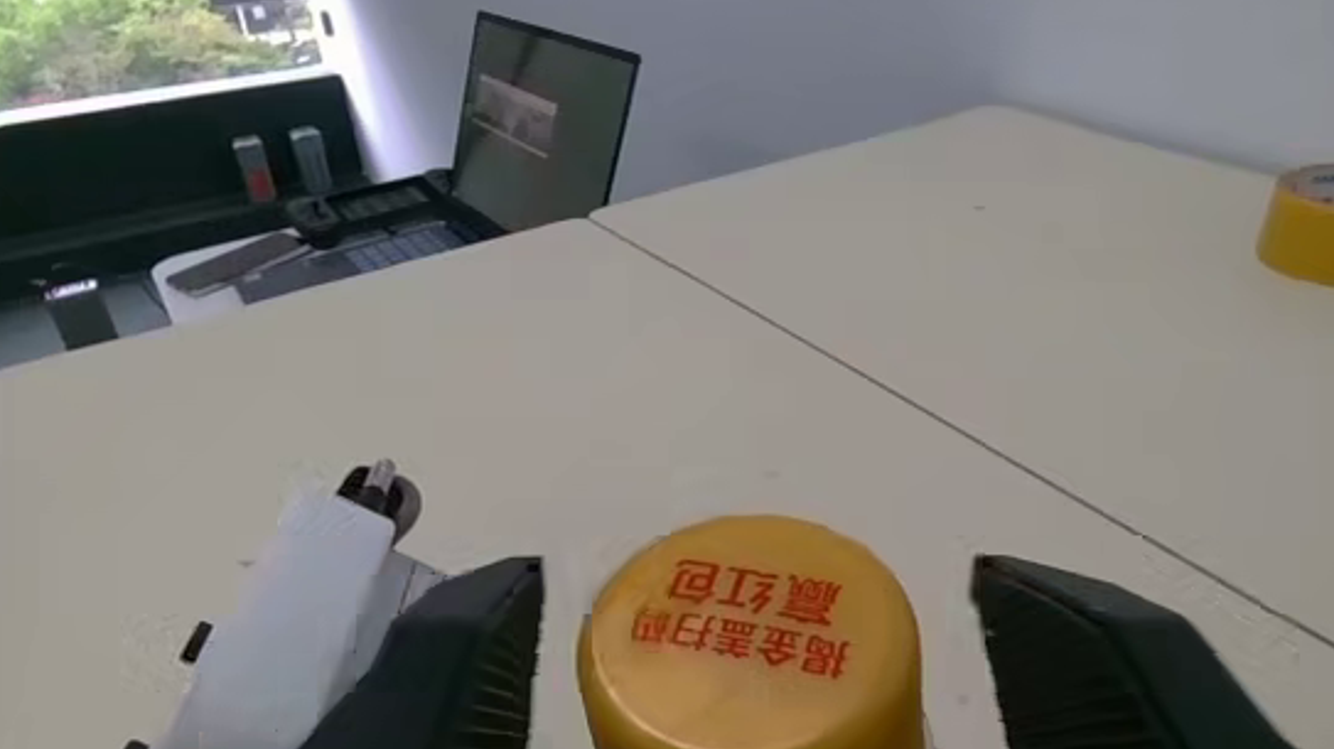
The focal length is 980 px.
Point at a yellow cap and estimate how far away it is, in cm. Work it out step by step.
Position in the image: (750, 654)
Edges: (589, 719), (920, 699)
Size in the image = √((920 − 589)² + (719 − 699)²) = 332 px
Actual size ≈ 2.7 cm
Distance from the camera = focal length × actual size / size in the image = 980 × 2.7 / 332 = 8.0 cm
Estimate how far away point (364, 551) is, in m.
0.130
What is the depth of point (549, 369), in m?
0.476
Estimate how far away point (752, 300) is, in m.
0.528
